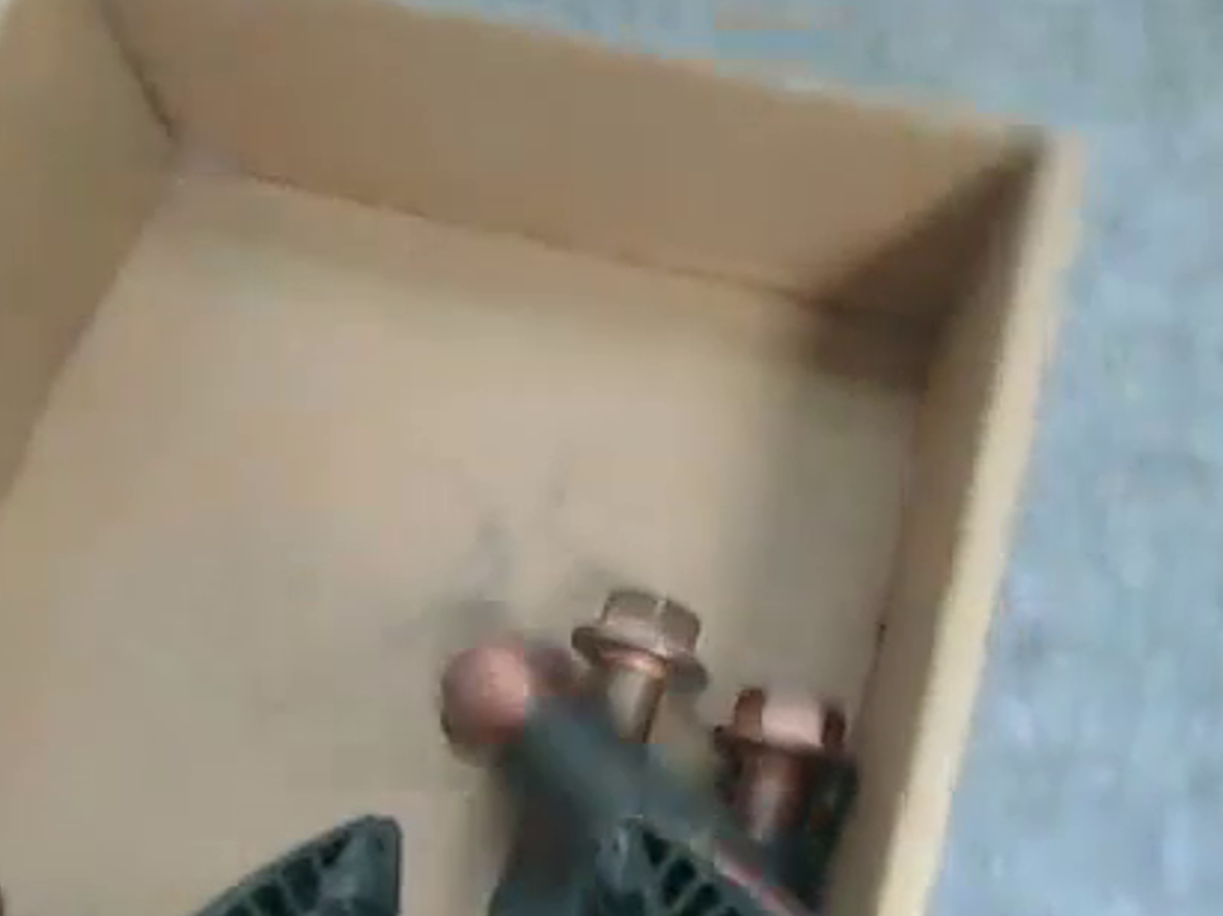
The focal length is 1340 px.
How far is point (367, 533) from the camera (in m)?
0.22
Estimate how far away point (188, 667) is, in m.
0.21
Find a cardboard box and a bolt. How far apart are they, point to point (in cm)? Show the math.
Cardboard box: at (281, 331), depth ≈ 23.0 cm
Bolt: at (644, 637), depth ≈ 19.1 cm
Difference across the image ≈ 7.8 cm
Depth difference = 23.0 − 19.1 = 3.9 cm
Total distance = √(difference across the image² + depth difference²) = √(7.8² + 3.9²) = 8.7 cm
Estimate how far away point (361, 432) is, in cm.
22.3
